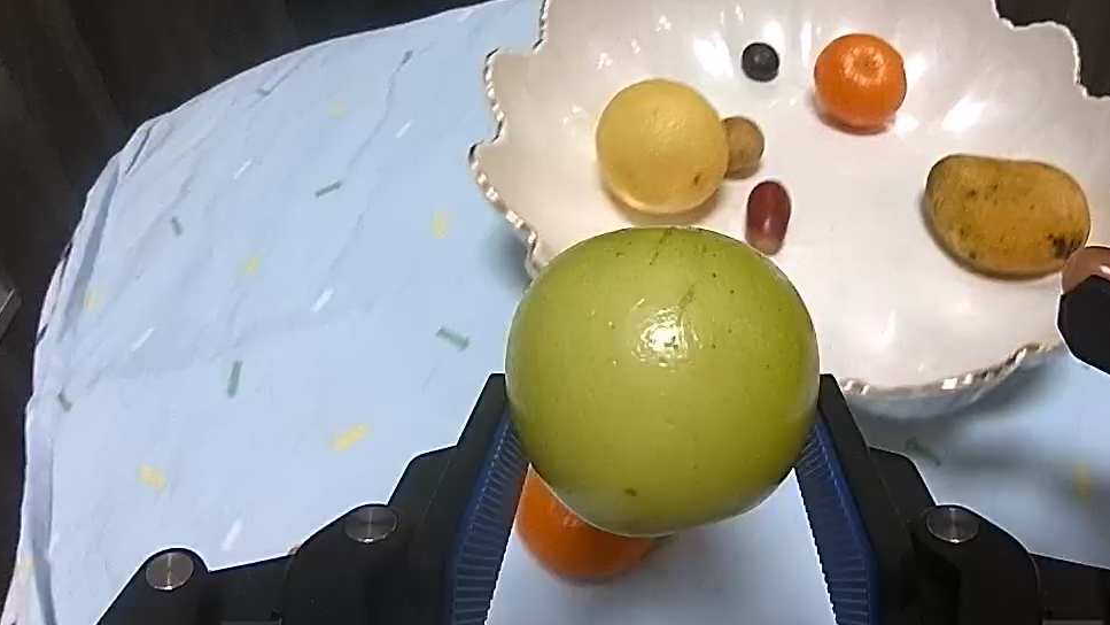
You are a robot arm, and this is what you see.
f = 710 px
width of the green apple less than 2 cm?
Options: No | Yes
No
Does the white bowl at (x=913, y=330) appear to the left or to the right of the green apple in the frame?
Options: left | right
right
Going by the photo, to move the orange at (x=855, y=70) to where the green apple is, would you go right or left?
Options: right | left
left
is the orange at (x=855, y=70) down or up from the green apple in the frame
Options: up | down
up
Would carrying the green apple to the white bowl at (x=913, y=330) move it farther from the camera or closer to the camera?
Options: farther | closer
farther
